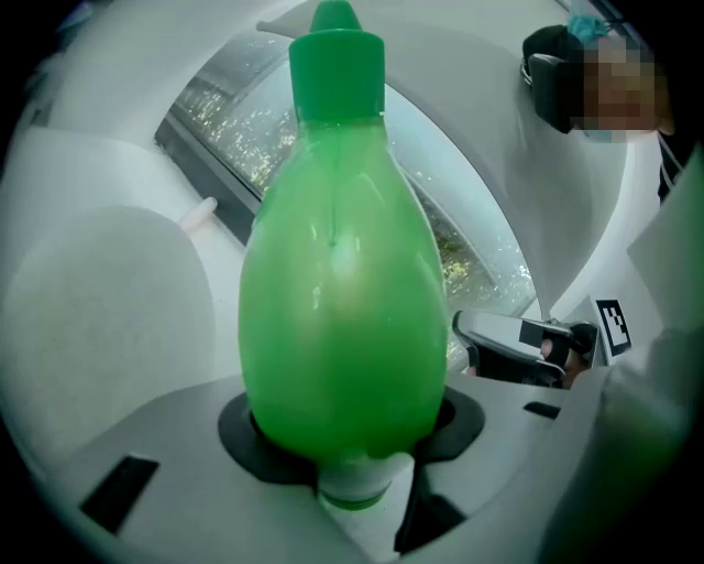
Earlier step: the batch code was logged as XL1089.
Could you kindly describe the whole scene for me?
A green bottle stands out in the middle of a round, wide-angle view, with pale grey and white surfaces around it. A person with a blurred face is at the upper right, and a device with a black-and-white square marker near it is at the lower right.
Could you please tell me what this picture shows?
It shows a green bottle with a pointed cap, seen up close through a wide-angle camera.
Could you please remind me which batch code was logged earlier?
XL1089
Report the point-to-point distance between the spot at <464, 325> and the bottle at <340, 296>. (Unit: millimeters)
approx 123 mm
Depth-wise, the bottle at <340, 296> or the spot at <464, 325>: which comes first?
That would be the bottle at <340, 296>.
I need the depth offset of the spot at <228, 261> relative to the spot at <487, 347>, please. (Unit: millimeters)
88 mm more distance.
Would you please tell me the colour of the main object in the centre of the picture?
It is green.
